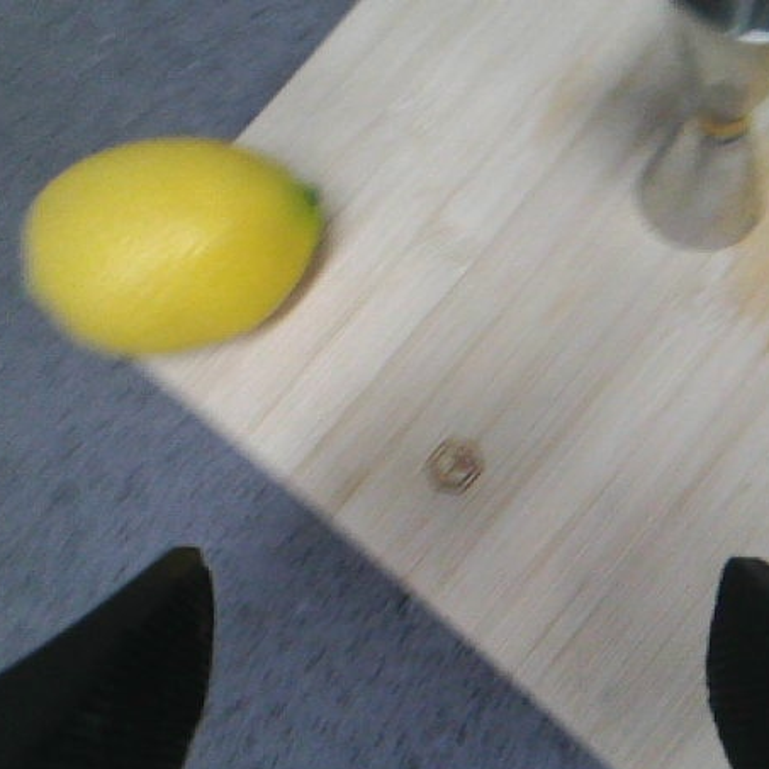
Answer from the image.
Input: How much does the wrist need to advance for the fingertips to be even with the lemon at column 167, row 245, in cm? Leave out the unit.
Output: 13.2
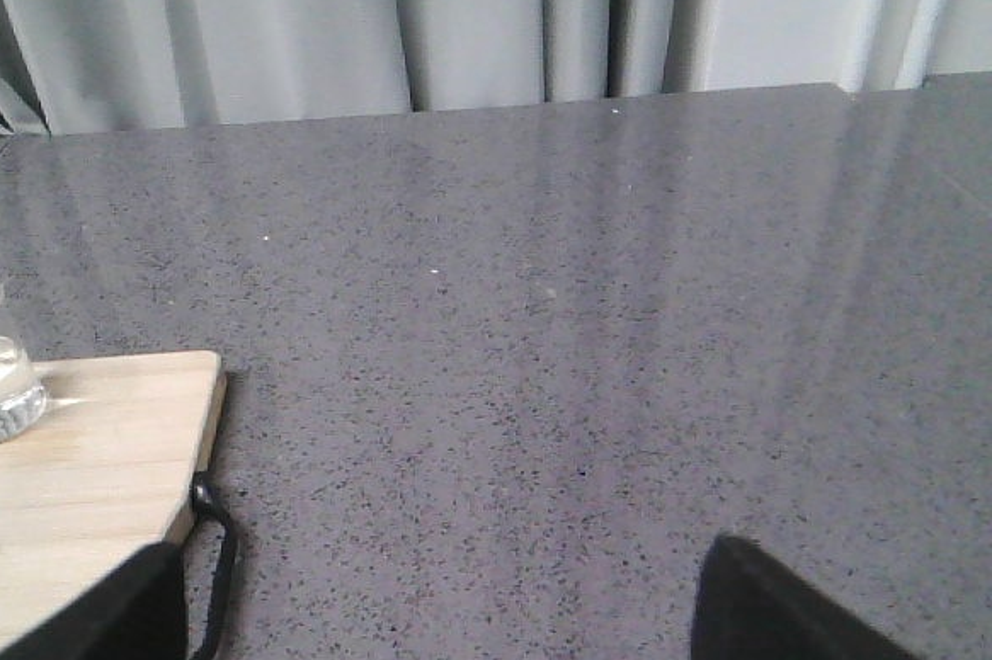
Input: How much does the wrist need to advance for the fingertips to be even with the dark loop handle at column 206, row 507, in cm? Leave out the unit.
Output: 20.1
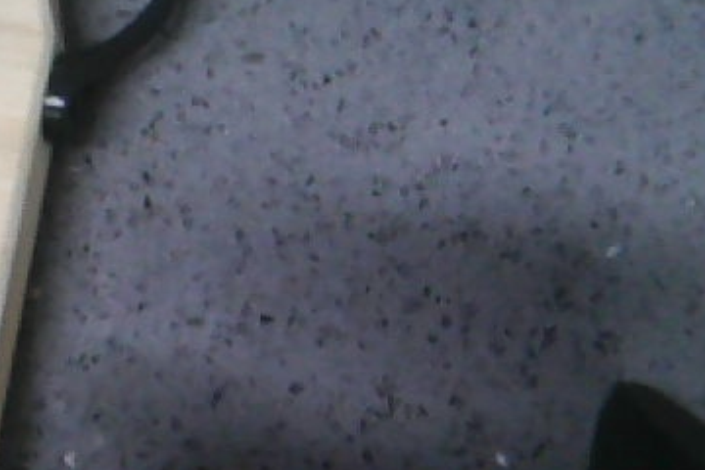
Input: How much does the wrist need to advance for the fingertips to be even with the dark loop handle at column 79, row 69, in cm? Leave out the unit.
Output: 7.5
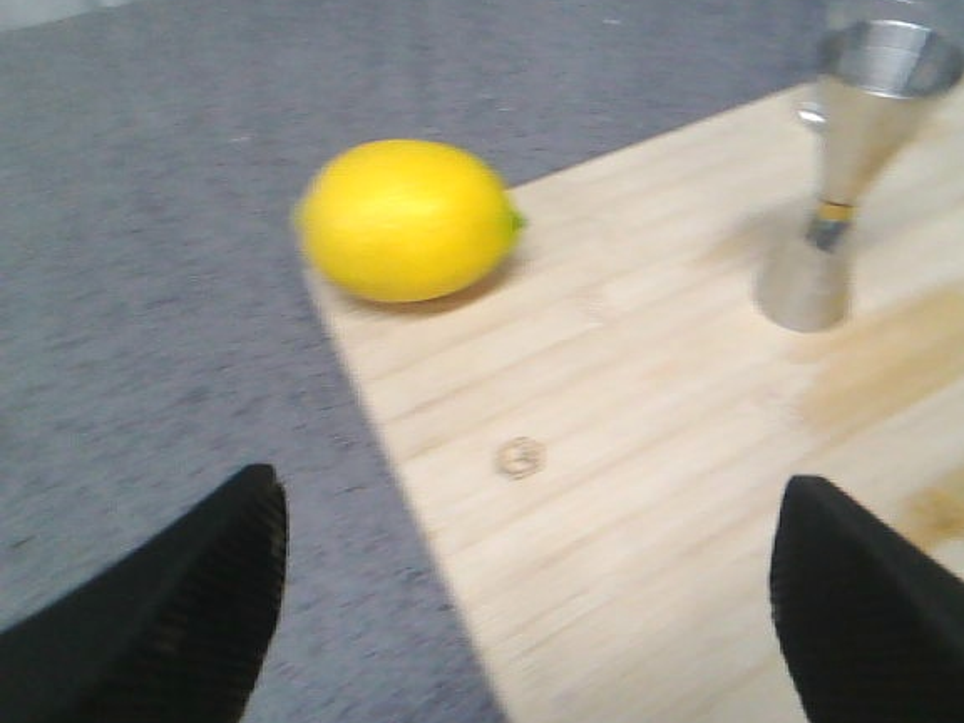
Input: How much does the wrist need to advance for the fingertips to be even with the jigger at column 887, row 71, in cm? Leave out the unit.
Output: 19.3
